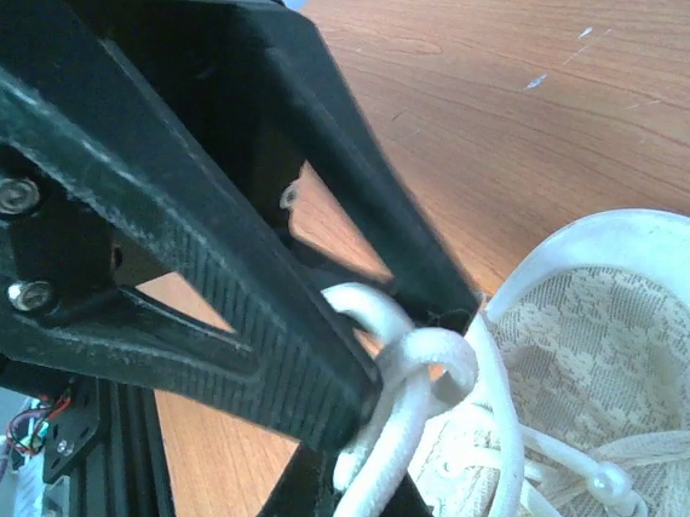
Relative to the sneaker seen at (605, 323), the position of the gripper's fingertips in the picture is lower.
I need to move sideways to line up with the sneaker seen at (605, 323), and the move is 3 inches right.
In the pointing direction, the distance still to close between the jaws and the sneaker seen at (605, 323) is 2 inches.
